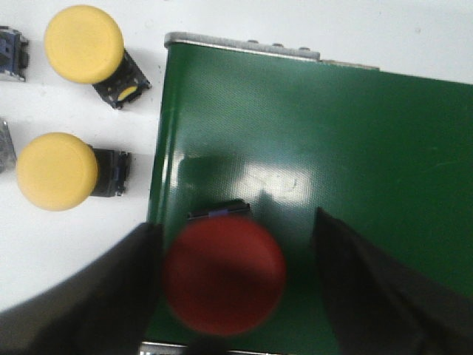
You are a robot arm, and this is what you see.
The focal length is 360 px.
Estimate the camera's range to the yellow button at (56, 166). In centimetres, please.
17.9cm
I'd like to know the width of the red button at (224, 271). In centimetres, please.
4.2cm
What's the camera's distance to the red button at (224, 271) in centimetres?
12.2cm
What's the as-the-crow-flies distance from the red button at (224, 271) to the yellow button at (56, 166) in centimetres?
10.7cm
